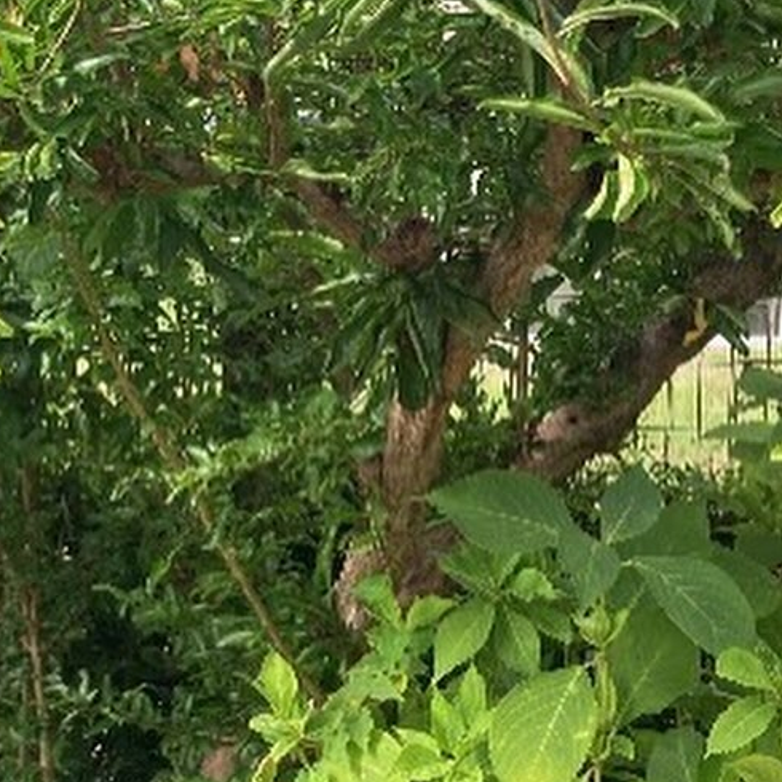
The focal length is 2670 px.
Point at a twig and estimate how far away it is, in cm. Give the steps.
Position in the image: (174, 457)
Opposite edges: (59, 227), (315, 699)
Size in pixels = √((315 - 59)² + (699 - 227)²) = 537 px
True size ≈ 50.6 cm
Distance = focal length × true size / size in pixels = 2670 × 50.6 / 537 = 251.6 cm
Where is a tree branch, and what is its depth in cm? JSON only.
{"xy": [663, 351], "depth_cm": 283.5}
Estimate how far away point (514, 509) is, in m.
2.482
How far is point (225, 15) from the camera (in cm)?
210.2
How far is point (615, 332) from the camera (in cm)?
289.8
